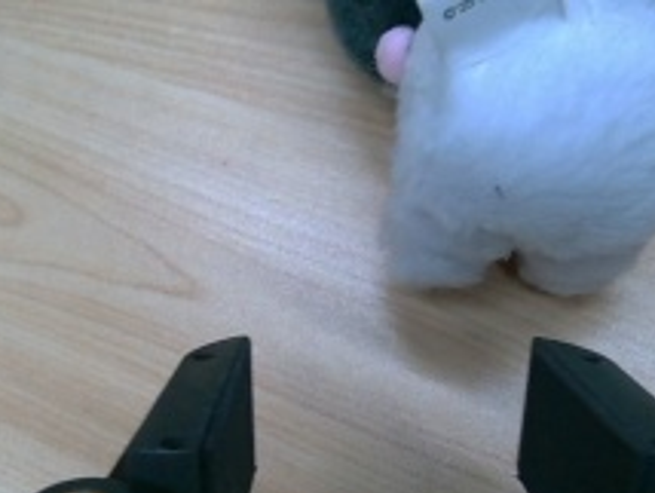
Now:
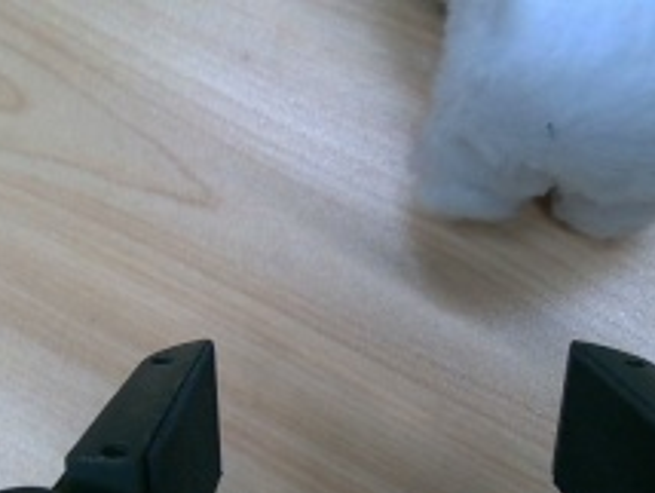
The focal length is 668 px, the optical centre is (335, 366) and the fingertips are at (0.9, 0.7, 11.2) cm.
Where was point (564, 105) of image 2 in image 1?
[507, 168]
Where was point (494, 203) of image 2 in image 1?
[460, 269]
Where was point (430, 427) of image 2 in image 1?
[420, 492]
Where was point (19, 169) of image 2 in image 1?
[17, 277]
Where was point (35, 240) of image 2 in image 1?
[31, 340]
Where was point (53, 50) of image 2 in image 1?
[49, 170]
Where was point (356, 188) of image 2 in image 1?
[333, 270]
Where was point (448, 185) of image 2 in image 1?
[415, 256]
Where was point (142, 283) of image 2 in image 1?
[133, 372]
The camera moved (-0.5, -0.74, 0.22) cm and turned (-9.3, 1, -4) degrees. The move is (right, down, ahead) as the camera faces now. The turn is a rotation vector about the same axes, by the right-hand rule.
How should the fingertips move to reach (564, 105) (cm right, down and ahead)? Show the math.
Same point in image 1: (507, 168)
Lens distortion: small
Corrected for the turn = (507, 168) rotated by (9.3, -1, 4) degrees = (523, 58)
Disparity in y = 58 − 105 = -47 px
Pixels from centre = 58 − 366 = -308 px
Depth = (focal length × move down − pixels from centre × move ahead) ÷ disparity = (668 × (-0.74) − (-308) × 0.22) ÷ (-47) = (-494.32 − (-67.76)) ÷ (-47) = -426.56 ÷ (-47) = 9.1 cm
Right of the camera = (x − centre x) × depth ÷ focal length = (564 − 335) × 9.1 ÷ 668 = 3.1 cm
Down from the camera = (y − centre y) × depth ÷ focal length = (105 − 366) × 9.1 ÷ 668 = -3.6 cm
From the fingertips = (right, down, depth) − fingertips = (3.1, -3.6, 9.1) − (0.9, 0.7, 11.2) = (2.2, -4.3, -2.1) cm
Between the fingers? no
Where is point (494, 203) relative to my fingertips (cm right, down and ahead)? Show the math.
Same point in image 1: (460, 269)
Lens distortion: small
Corrected for the turn = (460, 269) rotated by (9.3, -1, 4) degrees = (463, 164)
Disparity in y = 164 − 203 = -39 px
Pixels from centre = 164 − 366 = -202 px
Depth = (focal length × move down − pixels from centre × move ahead) ÷ disparity = (668 × (-0.74) − (-202) × 0.22) ÷ (-39) = (-494.32 − (-44.44)) ÷ (-39) = -449.88 ÷ (-39) = 11.5 cm
Right of the camera = (x − centre x) × depth ÷ focal length = (494 − 335) × 11.5 ÷ 668 = 2.7 cm
Down from the camera = (y − centre y) × depth ÷ focal length = (203 − 366) × 11.5 ÷ 668 = -2.8 cm
From the fingertips = (right, down, depth) − fingertips = (2.7, -2.8, 11.5) − (0.9, 0.7, 11.2) = (1.8, -3.5, 0.3) cm
Between the fingers? no
